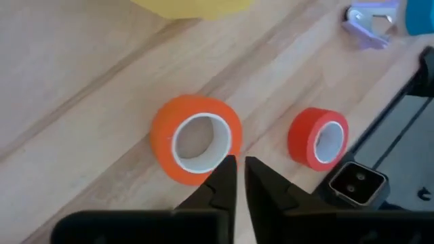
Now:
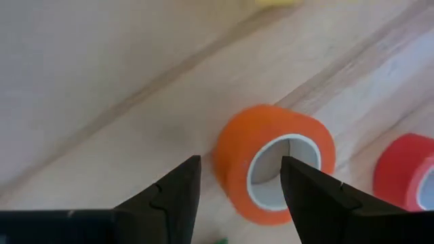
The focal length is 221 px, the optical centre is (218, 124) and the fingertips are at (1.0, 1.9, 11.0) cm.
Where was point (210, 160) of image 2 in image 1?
[148, 143]
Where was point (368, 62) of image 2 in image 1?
[264, 56]
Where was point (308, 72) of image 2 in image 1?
[218, 67]
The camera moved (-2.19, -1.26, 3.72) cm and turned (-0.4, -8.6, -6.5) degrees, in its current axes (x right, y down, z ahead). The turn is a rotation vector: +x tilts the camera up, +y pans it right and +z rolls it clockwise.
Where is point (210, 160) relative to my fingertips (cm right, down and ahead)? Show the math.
Match in image 1: (148, 143)
Lens distortion: small
With the camera's turn undone = (148, 143) rotated by (0.4, 8.6, 6.5) degrees = (182, 135)
Disparity in x = 182 − 210 = -28 px
Pixels from centre = 182 − 218 = -36 px
Depth = (focal length × move right − pixels from centre × move ahead) / disparity = (221 × (-2.19) − (-36) × 3.72) / (-28) = (-483.99 − (-133.92)) / (-28) = -350.07 / (-28) = 12.5 cm
Right of the camera = (x − centre x) × depth / focal length = (210 − 218) × 12.5 / 221 = -0.5 cm
Down from the camera = (y − centre y) × depth / focal length = (160 − 124) × 12.5 / 221 = 2.0 cm
Offset = (right, down, depth) − fingertips = (-0.5, 2.0, 12.5) − (1.0, 1.9, 11.0) = (-1.5, 0.1, 1.5) cm
Is that point where the fingertips would close? maybe
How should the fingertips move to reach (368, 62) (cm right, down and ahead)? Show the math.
Match in image 1: (264, 56)
Lens distortion: small
With the camera's turn undone = (264, 56) rotated by (0.4, 8.6, 6.5) degrees = (308, 59)
Disparity in x = 308 − 368 = -60 px
Pixels from centre = 308 − 218 = 90 px
Depth = (focal length × move right − pixels from centre × move ahead) / disparity = (221 × (-2.19) − 90 × 3.72) / (-60) = (-483.99 − 334.8) / (-60) = -818.79 / (-60) = 13.6 cm
Right of the camera = (x − centre x) × depth / focal length = (368 − 218) × 13.6 / 221 = 9.2 cm
Down from the camera = (y − centre y) × depth / focal length = (62 − 124) × 13.6 / 221 = -3.8 cm
Offset = (right, down, depth) − fingertips = (9.2, -3.8, 13.6) − (1.0, 1.9, 11.0) = (8.2, -5.7, 2.6) cm
Is that point where the fingertips would close? no
